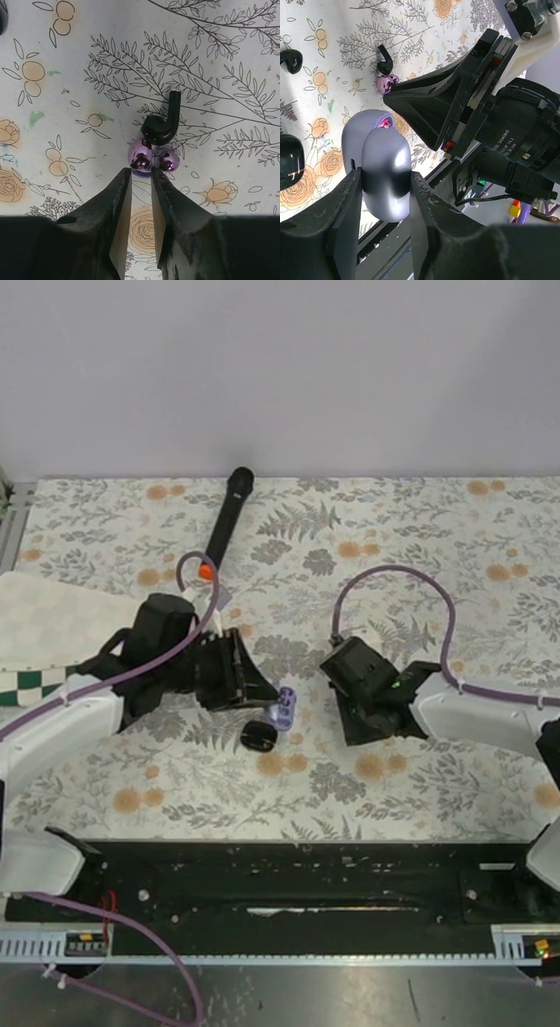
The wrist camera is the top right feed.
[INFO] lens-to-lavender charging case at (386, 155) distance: 132 millimetres
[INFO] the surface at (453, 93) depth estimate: 210 millimetres
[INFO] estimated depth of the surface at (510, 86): 214 millimetres
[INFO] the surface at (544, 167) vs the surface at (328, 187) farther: the surface at (328, 187)
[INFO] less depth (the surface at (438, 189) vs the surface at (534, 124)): the surface at (534, 124)
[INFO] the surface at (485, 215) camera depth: 693 millimetres
